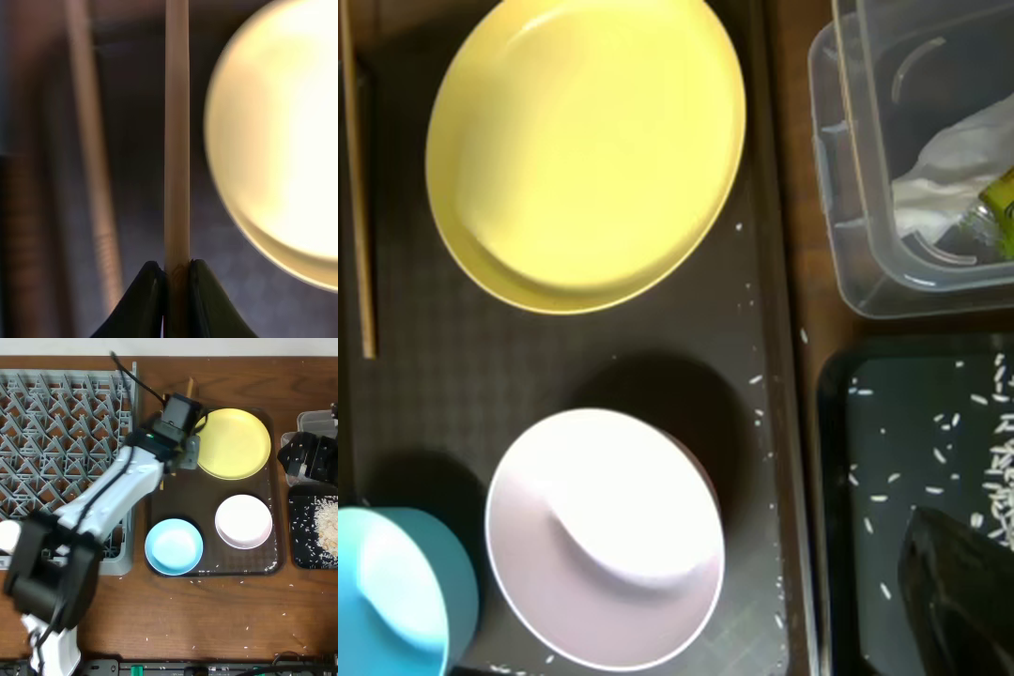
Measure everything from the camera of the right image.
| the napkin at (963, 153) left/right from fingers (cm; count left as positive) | -14.8 |
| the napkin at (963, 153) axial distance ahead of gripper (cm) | 18.1 |
